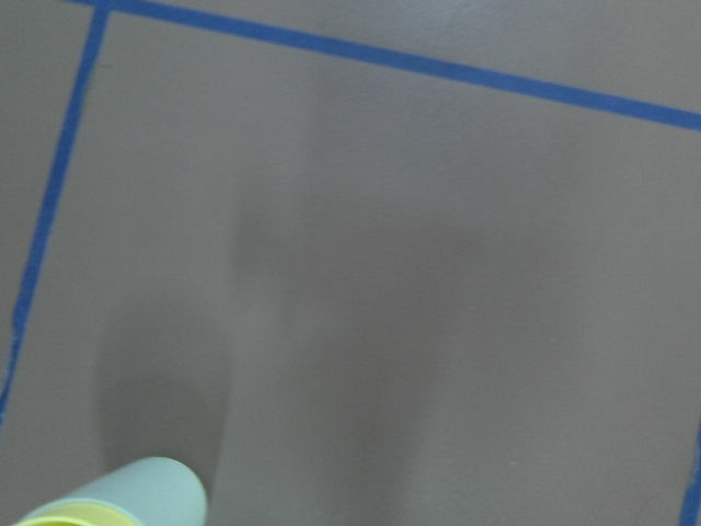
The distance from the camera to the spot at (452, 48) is 31 cm.
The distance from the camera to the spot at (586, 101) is 30 cm.
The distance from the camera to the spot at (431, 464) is 30 cm.
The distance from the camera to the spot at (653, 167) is 30 cm.
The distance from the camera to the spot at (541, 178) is 30 cm.
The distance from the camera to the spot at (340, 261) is 31 cm.
